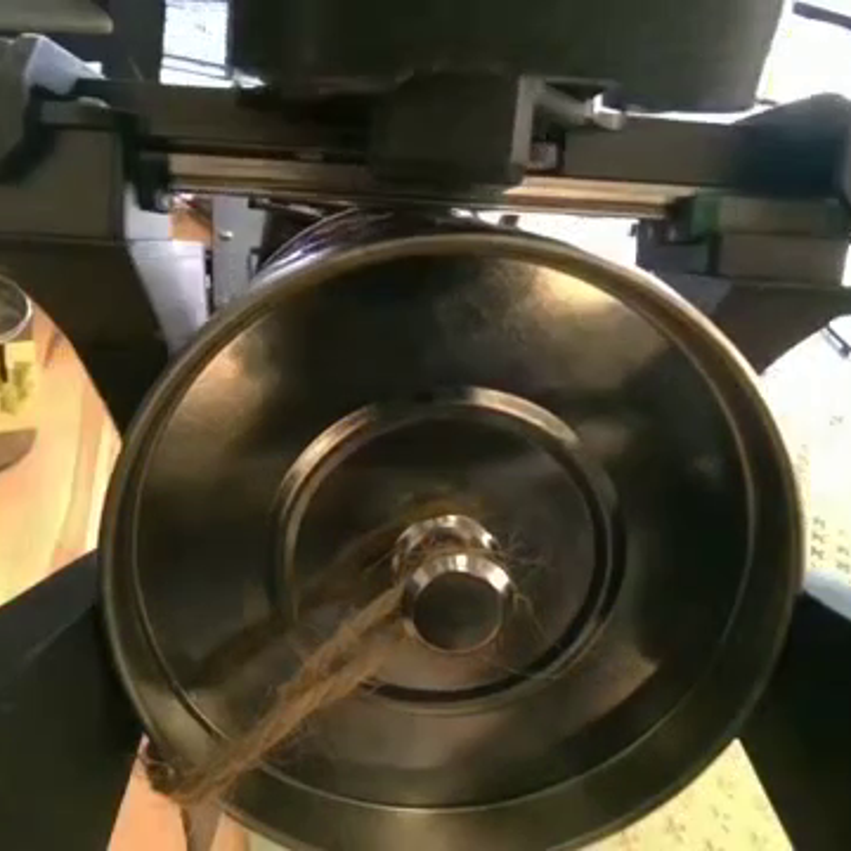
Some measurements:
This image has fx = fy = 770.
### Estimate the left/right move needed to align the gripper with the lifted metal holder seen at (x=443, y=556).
left 0.3 cm

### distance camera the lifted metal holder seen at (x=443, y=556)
7.8 cm

